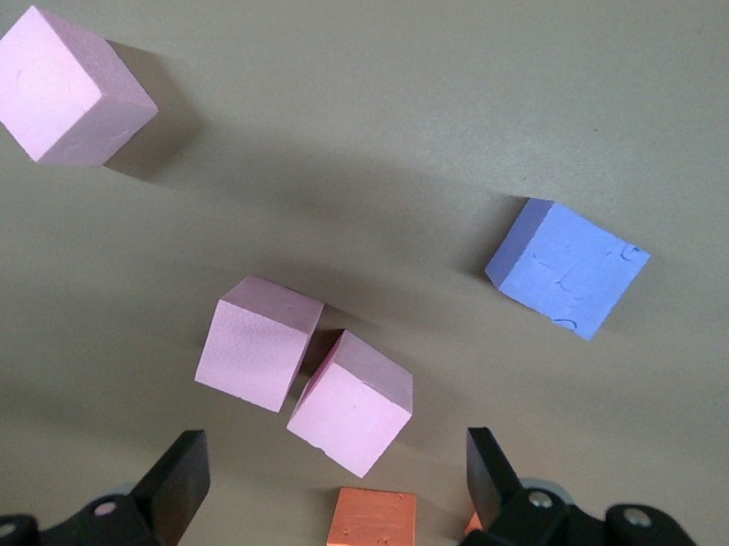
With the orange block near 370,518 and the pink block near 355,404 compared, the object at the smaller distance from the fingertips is the pink block.
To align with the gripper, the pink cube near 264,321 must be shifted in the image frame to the right.
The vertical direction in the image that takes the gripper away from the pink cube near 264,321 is down.
